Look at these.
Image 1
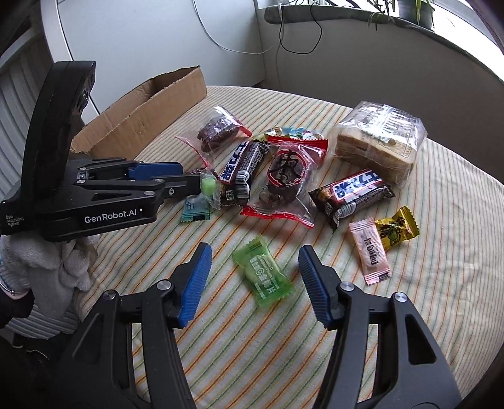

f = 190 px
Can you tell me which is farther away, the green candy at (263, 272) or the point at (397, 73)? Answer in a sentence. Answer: Ranking the green candy at (263, 272) and the point at (397, 73) by depth, the farther comes out as the point at (397, 73).
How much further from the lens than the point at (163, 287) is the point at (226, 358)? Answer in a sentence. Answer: From the camera, the point at (226, 358) is more distant than the point at (163, 287) by 21 millimetres.
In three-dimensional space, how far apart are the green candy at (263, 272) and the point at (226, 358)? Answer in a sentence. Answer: In the real scene, the green candy at (263, 272) and the point at (226, 358) are separated by 65 millimetres, point to point.
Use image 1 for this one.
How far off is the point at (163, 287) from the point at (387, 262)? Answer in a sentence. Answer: Measured point to point, the point at (387, 262) and the point at (163, 287) are 141 millimetres apart.
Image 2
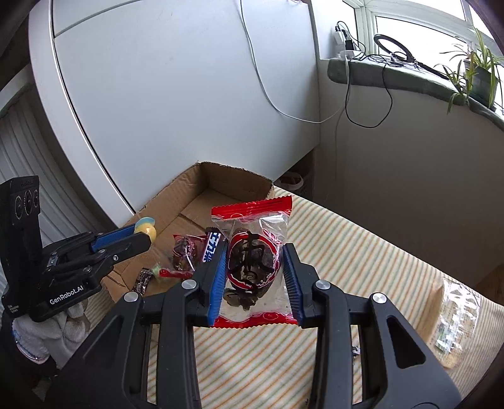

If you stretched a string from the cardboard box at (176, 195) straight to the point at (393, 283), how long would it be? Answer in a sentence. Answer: The cardboard box at (176, 195) and the point at (393, 283) sit about 365 millimetres from each other.
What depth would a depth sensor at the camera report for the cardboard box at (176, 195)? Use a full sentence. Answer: The camera's distance to the cardboard box at (176, 195) comes out to 326 millimetres.
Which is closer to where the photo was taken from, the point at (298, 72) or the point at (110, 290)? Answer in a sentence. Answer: Weighing the point at (298, 72) against the point at (110, 290) for camera distance, the nearer is the point at (110, 290).
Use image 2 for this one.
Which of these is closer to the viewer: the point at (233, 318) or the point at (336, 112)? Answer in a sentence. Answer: Of the two, the point at (233, 318) and the point at (336, 112), the one nearest the camera is the point at (233, 318).
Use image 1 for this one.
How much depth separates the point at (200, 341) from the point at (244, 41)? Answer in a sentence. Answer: Relative to the camera, the point at (244, 41) is deeper than the point at (200, 341) by 411 millimetres.
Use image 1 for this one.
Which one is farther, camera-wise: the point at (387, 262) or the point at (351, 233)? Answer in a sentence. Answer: Between the point at (387, 262) and the point at (351, 233), the one lying at greater depth is the point at (351, 233).
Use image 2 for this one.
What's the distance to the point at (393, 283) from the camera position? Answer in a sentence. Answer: Measured from the camera, the point at (393, 283) is 182 millimetres away.
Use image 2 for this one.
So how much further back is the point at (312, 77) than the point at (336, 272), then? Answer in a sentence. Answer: Relative to the point at (336, 272), the point at (312, 77) is further back by 275 millimetres.
